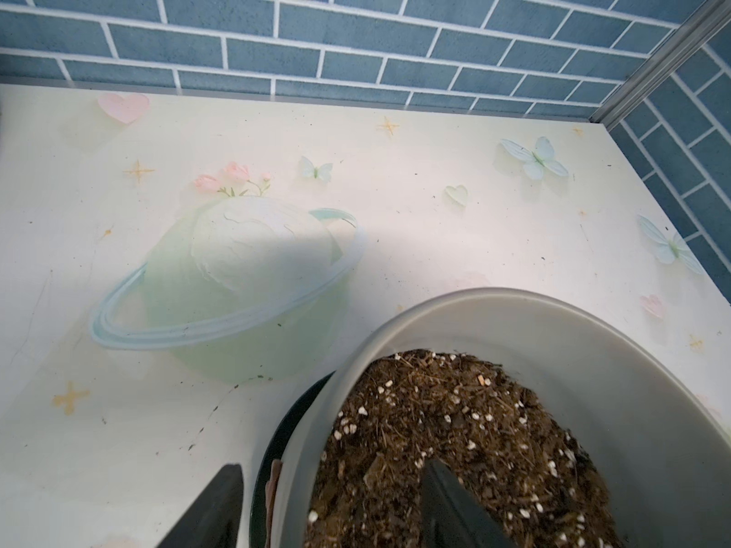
Out of pixel (123, 245) and pixel (673, 262), which one is the farther away?
pixel (673, 262)
How far is pixel (31, 54) from me, looking through this camera in cm? Digits only.
32.1
Straight-line distance, pixel (557, 73) to pixel (437, 274) in cm? Digits only.
42.0
